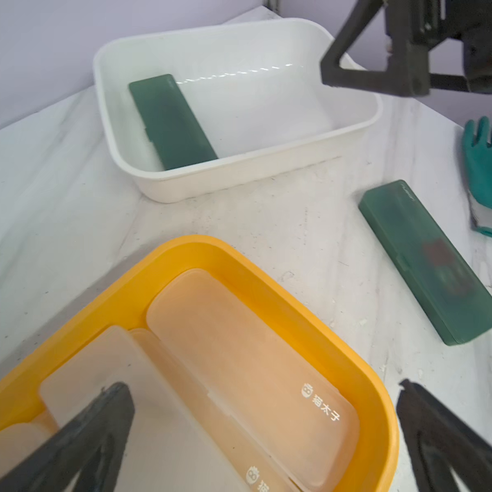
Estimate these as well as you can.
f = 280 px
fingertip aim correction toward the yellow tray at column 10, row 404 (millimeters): left: 189, down: 101
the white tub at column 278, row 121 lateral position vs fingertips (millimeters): right: 12
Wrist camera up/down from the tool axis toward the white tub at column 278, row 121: up
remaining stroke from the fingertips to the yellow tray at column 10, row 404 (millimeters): 67
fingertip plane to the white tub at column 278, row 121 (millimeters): 415
